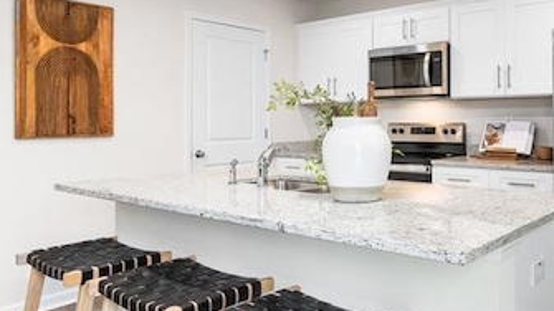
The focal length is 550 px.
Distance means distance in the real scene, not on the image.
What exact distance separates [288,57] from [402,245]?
14.1 ft

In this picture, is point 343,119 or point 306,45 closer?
point 343,119

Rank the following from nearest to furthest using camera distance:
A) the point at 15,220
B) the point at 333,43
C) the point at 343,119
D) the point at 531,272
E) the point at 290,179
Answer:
the point at 531,272 < the point at 343,119 < the point at 290,179 < the point at 15,220 < the point at 333,43

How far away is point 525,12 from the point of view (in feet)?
12.2

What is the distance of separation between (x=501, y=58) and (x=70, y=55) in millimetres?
2975

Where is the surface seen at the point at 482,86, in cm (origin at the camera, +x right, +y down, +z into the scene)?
(155, -52, 402)

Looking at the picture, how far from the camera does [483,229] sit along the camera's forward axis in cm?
140

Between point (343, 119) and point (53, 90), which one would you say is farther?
point (53, 90)

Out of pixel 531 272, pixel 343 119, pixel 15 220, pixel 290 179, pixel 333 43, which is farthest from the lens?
pixel 333 43

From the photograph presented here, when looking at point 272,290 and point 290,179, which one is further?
point 290,179

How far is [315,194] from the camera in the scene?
2.19 m

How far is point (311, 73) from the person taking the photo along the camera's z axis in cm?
528

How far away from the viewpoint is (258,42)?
5120 mm

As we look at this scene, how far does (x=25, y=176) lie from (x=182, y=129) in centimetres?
120

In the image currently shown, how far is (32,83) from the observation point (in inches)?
147

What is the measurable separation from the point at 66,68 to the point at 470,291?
126 inches

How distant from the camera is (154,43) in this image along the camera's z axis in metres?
4.38

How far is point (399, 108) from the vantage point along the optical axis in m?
4.98

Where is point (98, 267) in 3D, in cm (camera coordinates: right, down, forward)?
(-63, 40, 208)

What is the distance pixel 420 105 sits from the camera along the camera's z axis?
4811 mm

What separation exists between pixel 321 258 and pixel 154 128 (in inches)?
110

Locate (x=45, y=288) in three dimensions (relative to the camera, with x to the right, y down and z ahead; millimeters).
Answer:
(-1495, 881, 3843)

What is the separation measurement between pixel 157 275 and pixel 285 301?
547mm
